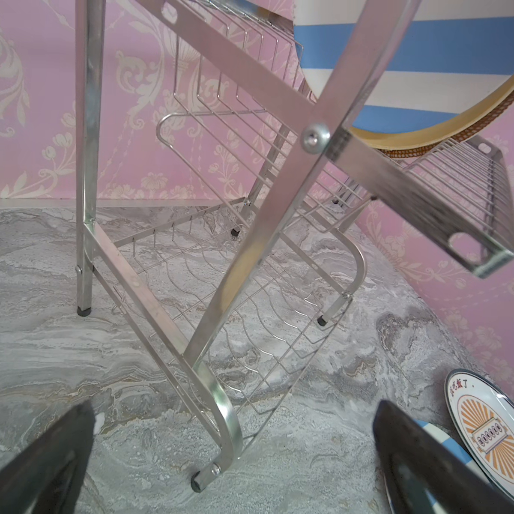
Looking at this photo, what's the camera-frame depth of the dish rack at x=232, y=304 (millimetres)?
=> approx. 167 millimetres
